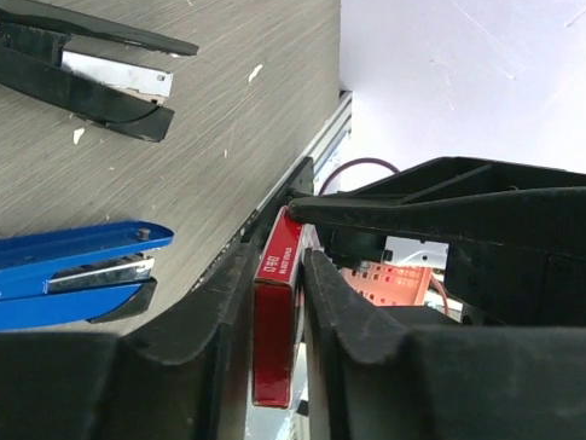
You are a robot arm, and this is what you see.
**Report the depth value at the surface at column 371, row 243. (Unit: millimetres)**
540 mm

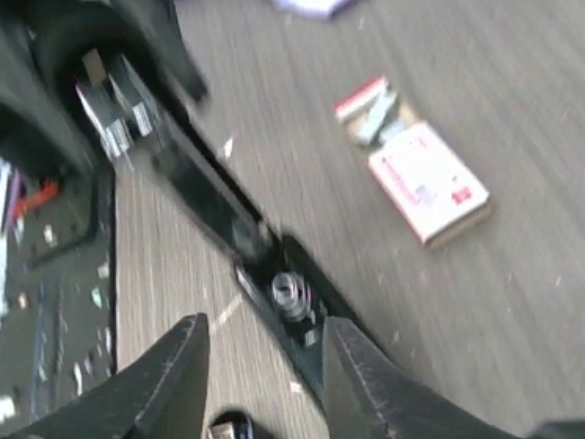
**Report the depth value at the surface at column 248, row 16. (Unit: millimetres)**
514 mm

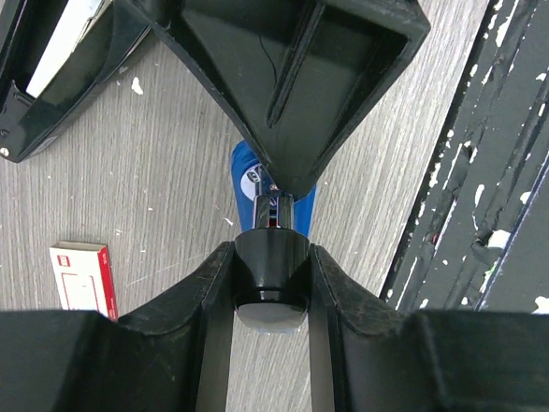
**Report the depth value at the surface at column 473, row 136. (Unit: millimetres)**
218 mm

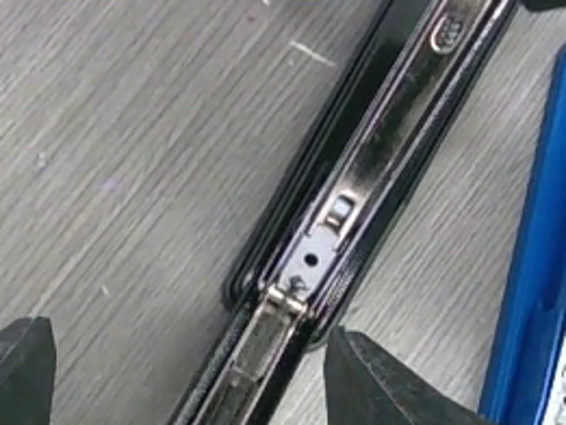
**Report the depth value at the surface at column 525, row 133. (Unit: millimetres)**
298 mm

